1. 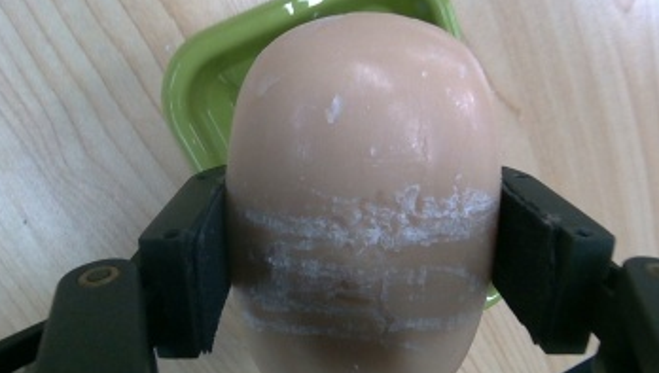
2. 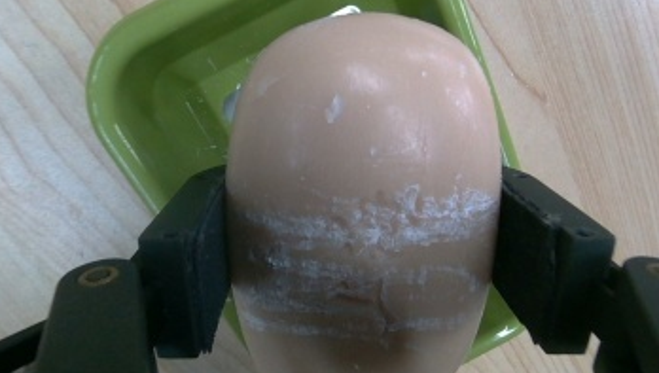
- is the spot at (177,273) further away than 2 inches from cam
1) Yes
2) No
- 1) Yes
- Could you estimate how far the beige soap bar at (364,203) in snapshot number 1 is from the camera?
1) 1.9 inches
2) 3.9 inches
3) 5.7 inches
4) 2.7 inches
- 4) 2.7 inches
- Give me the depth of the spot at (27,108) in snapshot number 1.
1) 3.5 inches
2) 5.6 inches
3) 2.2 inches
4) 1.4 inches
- 2) 5.6 inches
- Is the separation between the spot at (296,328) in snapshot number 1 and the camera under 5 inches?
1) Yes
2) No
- 1) Yes
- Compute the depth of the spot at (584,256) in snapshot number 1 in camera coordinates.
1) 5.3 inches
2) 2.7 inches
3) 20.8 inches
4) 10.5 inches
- 2) 2.7 inches
